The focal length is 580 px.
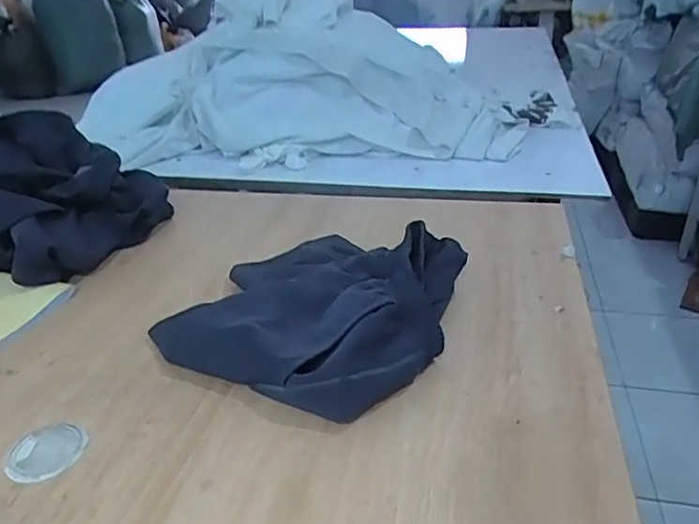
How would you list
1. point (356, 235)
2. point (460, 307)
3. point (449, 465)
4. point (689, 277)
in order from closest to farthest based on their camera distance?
point (449, 465)
point (460, 307)
point (356, 235)
point (689, 277)

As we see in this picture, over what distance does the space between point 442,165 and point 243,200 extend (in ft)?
1.285

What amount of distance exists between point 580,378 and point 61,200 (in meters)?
0.717

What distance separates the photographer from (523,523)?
1.424 ft

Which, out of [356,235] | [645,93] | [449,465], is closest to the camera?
[449,465]

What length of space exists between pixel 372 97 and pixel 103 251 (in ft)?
2.116

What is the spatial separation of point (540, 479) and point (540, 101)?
3.519 feet

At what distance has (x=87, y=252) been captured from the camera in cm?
77.5

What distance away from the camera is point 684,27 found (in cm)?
234.3

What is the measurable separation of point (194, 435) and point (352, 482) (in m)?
0.156

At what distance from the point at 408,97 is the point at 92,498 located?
981 millimetres

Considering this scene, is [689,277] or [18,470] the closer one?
[18,470]

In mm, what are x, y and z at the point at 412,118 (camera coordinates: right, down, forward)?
(130, -296, 1187)

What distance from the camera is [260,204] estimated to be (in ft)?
3.263

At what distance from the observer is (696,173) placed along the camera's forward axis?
2076 millimetres

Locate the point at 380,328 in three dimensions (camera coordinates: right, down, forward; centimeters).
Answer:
(3.0, 6.5, 56.4)

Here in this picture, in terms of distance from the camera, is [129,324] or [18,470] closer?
[18,470]

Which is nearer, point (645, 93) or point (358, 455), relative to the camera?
point (358, 455)

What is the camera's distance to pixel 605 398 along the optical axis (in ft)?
1.754

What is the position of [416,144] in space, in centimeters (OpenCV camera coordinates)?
(13.3, -23.5, 115.1)

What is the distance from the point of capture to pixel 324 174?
112.6 cm

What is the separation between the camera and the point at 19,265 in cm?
72.5

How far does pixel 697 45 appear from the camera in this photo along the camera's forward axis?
2.144m
